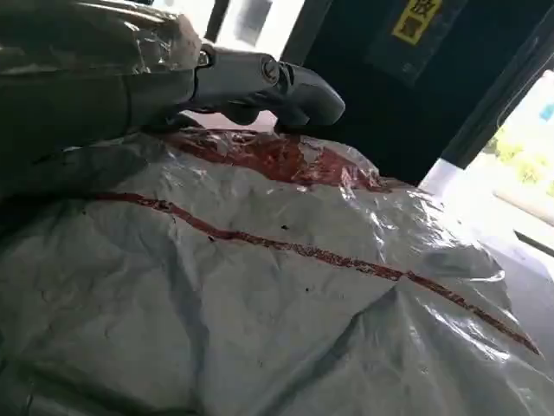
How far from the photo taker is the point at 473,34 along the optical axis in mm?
289

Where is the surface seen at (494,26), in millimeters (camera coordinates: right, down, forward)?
(159, -133, 283)

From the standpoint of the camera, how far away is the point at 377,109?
334 mm

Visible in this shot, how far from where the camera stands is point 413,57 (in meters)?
0.308

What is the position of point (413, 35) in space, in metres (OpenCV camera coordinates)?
(0.107, -0.136, 0.302)

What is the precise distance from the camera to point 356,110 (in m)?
0.340

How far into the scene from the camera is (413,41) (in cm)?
30.3

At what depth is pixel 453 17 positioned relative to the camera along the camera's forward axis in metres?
0.289

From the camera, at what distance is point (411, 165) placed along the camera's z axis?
34.3 cm

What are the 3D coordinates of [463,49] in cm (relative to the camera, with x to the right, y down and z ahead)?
(14.2, -12.1, 29.5)

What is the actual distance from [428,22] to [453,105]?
6.8cm

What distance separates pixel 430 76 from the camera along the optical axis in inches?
12.19

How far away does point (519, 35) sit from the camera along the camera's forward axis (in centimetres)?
28.1
